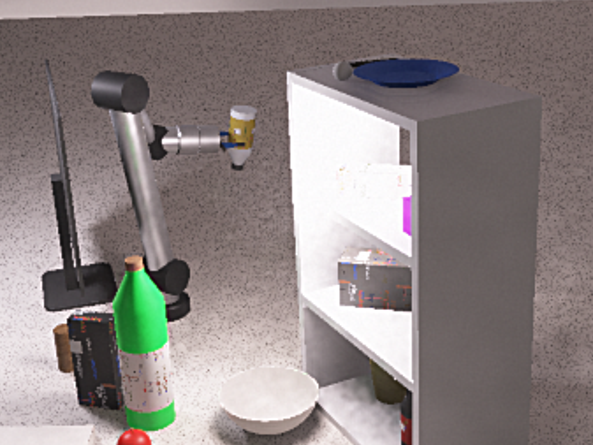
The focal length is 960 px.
Distance of the monitor at (x=95, y=275) from the lens? In meters, please. Answer: 2.29 meters
what is distance of the spot at pixel (x=280, y=175) to the camera
In meters, please. Answer: 2.94 meters
Does the spot at pixel (x=379, y=215) fall at a range of less than 2 meters from the camera? (Y/N) Answer: Y
The spot at pixel (x=182, y=375) and the spot at pixel (x=39, y=231): which of them is farther from the lens? Answer: the spot at pixel (x=39, y=231)
How distant is the monitor at (x=95, y=275) from the spot at pixel (x=39, y=231)? In meters, please. Answer: 0.40 meters
In the actual world, the spot at pixel (x=379, y=215) is how far from the spot at pixel (x=182, y=375)? In meters, please. Answer: 0.60 meters
What's the camera depth reading for the spot at pixel (x=213, y=312)? In meters, please. Answer: 2.11 meters
